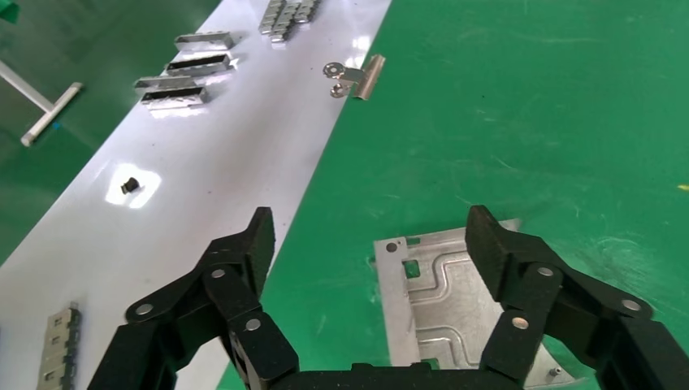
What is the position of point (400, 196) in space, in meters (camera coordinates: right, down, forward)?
(0.049, -0.003, 0.320)

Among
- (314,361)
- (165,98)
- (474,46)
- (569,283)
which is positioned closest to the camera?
(569,283)

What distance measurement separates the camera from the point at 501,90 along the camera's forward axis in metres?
0.372

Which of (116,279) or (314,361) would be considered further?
(116,279)

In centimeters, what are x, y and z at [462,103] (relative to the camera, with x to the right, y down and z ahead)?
(12.3, -10.1, 37.0)

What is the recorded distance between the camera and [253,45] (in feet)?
2.342

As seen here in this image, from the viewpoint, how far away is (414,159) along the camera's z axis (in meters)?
0.340

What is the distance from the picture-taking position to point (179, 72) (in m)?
0.688

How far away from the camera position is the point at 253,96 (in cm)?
62.5

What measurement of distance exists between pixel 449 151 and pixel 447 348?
180 mm

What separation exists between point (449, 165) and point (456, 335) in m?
0.154

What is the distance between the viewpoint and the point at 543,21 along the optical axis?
42.0cm

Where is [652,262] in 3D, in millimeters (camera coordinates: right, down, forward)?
(226, 46, 258)

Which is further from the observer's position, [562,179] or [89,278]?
[89,278]

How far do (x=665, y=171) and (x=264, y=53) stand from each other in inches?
25.30

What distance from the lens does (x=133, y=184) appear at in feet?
1.750

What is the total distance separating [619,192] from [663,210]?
31 mm

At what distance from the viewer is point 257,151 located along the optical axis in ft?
1.772

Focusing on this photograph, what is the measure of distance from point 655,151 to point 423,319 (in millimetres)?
254

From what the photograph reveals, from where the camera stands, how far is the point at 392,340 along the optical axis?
0.821 feet

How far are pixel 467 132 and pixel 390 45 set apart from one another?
0.556 ft

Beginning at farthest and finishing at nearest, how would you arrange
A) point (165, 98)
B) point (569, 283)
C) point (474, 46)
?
point (165, 98) > point (474, 46) > point (569, 283)
